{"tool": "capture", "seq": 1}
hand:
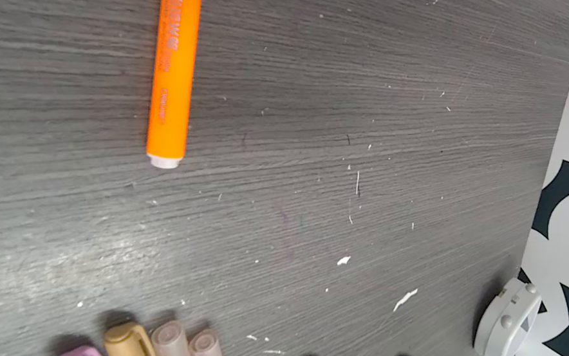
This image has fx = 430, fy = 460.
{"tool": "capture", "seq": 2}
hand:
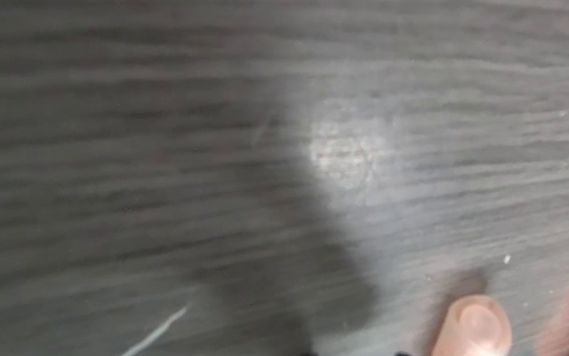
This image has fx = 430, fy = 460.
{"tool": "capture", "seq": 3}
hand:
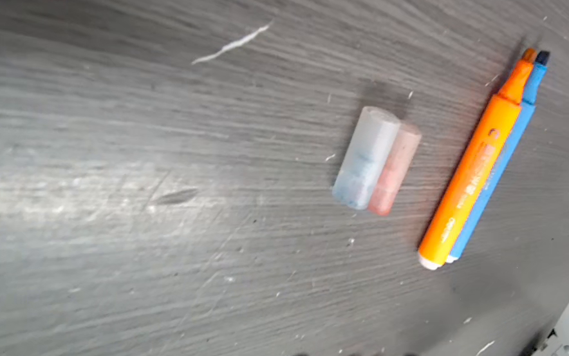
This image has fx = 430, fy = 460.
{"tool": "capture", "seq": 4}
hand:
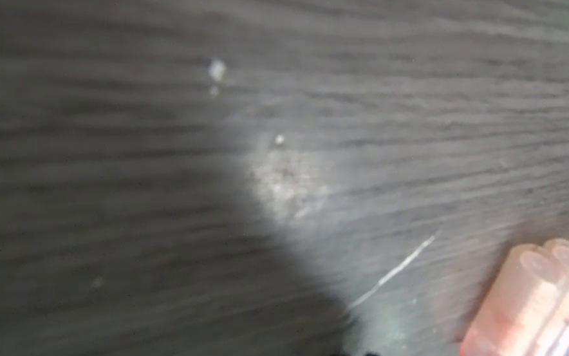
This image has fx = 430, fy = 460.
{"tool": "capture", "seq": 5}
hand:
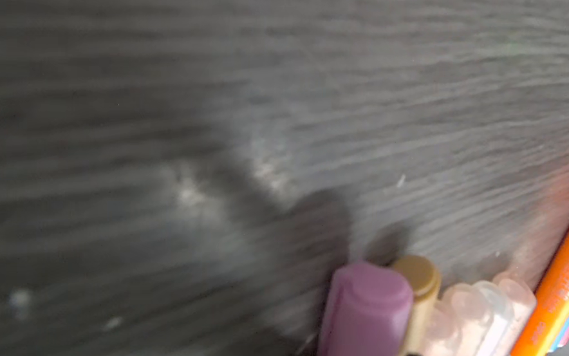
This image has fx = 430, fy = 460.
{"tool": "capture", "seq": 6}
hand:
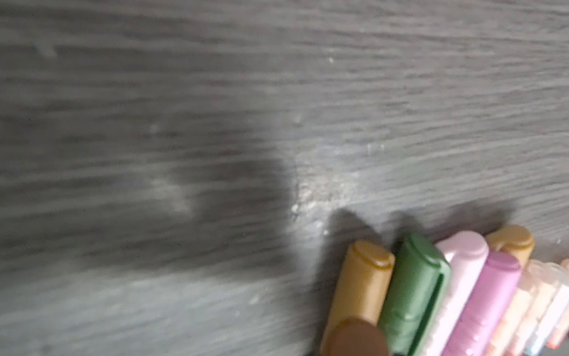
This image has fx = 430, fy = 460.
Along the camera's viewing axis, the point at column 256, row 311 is 11.4 centimetres out.
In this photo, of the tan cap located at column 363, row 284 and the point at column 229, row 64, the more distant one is the tan cap located at column 363, row 284.
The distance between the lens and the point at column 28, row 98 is 7.0 centimetres.
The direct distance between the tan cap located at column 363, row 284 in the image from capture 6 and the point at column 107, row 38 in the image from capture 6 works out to 7.7 centimetres.
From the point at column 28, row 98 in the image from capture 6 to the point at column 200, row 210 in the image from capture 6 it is 3.5 centimetres.
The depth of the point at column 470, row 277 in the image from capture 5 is 13.4 centimetres.
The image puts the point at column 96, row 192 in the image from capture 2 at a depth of 6.2 centimetres.
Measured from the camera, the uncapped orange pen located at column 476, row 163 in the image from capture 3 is 21.3 centimetres away.
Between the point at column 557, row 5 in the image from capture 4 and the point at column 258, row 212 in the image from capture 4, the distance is 5.9 centimetres.
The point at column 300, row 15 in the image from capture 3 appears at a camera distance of 12.7 centimetres.
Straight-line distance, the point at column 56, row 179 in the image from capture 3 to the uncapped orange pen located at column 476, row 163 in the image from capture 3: 18.3 centimetres.
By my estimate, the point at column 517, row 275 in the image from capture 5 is 16.3 centimetres from the camera.
